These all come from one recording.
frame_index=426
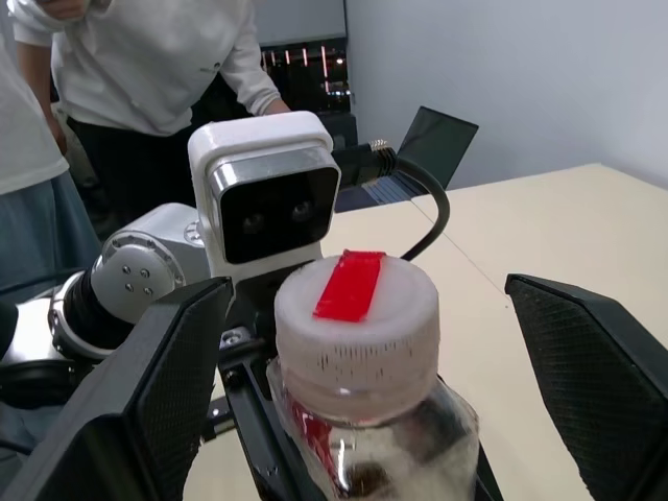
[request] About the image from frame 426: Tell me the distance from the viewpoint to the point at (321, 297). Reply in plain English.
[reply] 9.1 cm.
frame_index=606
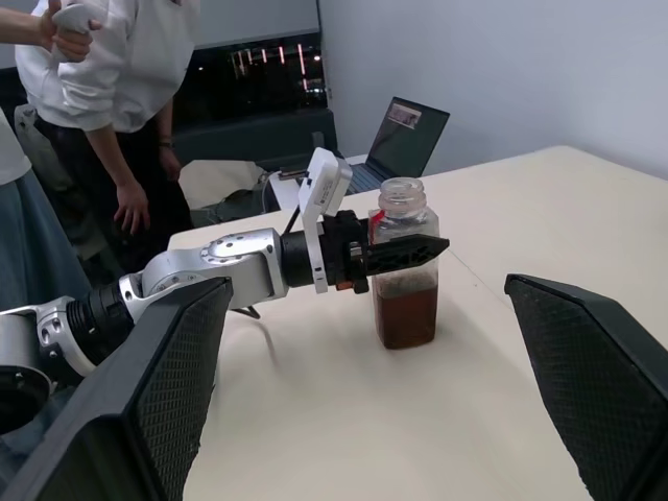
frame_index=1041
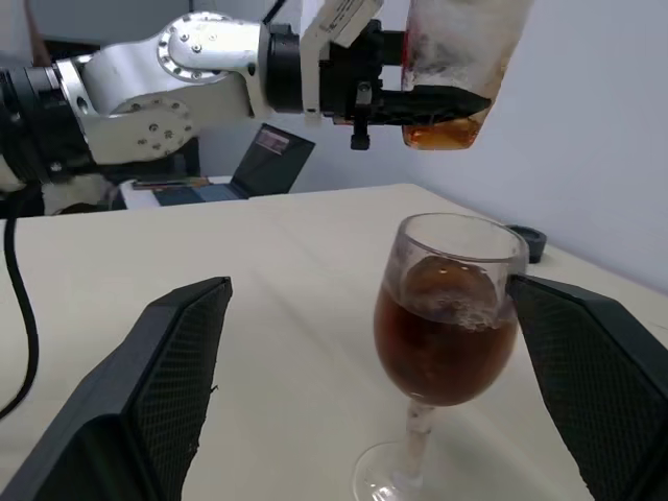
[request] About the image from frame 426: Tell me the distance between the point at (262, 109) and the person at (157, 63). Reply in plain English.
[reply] Just about 26.6 cm.
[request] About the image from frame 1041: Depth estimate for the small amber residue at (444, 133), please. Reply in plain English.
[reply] The camera is 27.5 cm from the small amber residue at (444, 133).
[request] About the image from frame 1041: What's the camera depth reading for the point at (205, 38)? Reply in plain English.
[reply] The camera is 24.6 cm from the point at (205, 38).
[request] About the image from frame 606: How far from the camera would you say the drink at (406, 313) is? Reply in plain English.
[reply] Roughly 36.1 cm from the viewpoint.
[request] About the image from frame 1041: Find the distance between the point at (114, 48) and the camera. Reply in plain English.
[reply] 24.3 cm.
